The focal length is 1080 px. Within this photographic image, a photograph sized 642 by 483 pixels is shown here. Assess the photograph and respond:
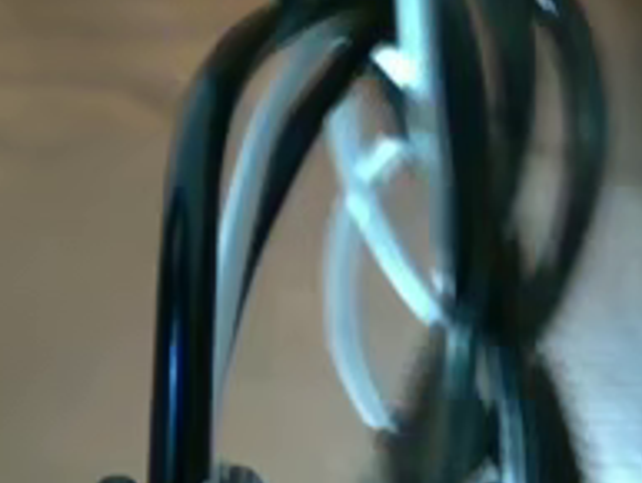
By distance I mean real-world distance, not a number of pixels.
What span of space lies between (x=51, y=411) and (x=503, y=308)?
21.8 centimetres

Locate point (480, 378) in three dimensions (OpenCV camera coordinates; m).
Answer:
(0.025, 0.022, 0.187)

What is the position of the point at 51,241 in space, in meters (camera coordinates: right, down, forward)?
(-0.089, 0.000, 0.347)

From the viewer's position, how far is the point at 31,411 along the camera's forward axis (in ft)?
1.203

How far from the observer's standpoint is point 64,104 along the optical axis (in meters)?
0.333

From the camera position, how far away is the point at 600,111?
0.244m

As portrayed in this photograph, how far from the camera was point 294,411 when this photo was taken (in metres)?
0.305

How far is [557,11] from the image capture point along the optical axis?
0.242 meters

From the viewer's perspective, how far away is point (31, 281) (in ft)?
1.168

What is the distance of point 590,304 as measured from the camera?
25.5 cm

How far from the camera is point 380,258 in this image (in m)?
0.277

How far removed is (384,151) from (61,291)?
132 millimetres

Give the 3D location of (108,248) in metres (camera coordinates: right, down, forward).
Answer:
(-0.067, 0.002, 0.333)

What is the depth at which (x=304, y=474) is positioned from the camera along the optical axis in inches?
12.06
